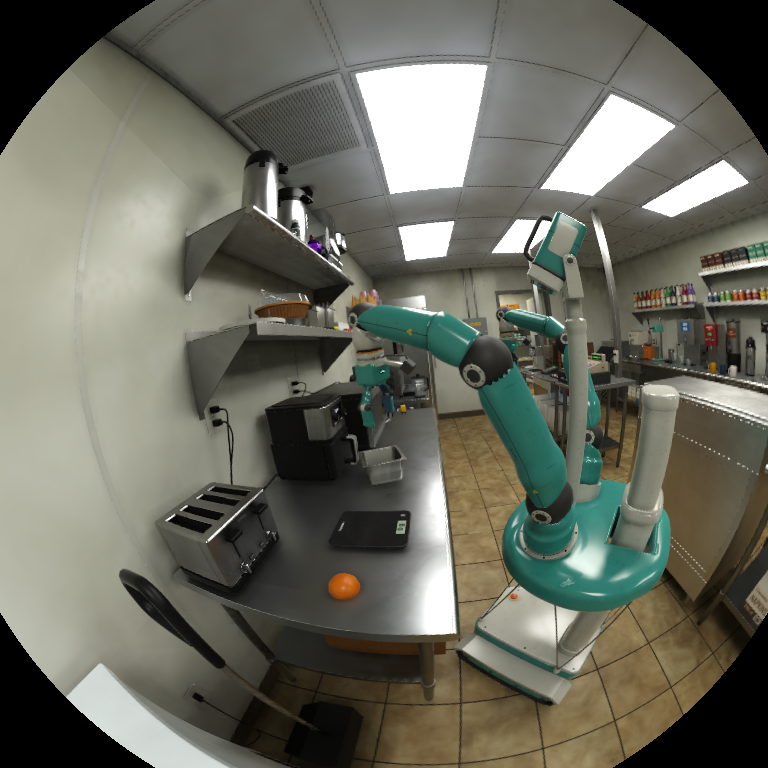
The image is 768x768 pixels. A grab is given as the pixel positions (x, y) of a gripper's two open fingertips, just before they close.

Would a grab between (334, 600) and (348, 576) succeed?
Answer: Yes

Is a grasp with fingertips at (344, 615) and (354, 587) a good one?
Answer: No

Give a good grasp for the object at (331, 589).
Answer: [[325, 591], [360, 578]]

